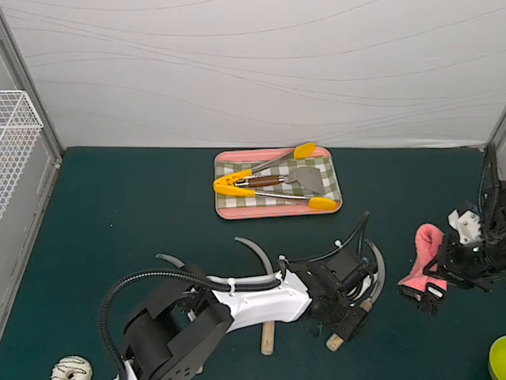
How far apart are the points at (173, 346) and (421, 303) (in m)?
0.501
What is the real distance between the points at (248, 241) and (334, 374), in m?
0.340
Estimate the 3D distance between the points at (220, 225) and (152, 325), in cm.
56.2
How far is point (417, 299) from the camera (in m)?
0.826
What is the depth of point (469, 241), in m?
0.757
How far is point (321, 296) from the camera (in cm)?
68.2
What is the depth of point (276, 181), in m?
1.135
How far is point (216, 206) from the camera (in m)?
1.101
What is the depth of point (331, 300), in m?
0.726
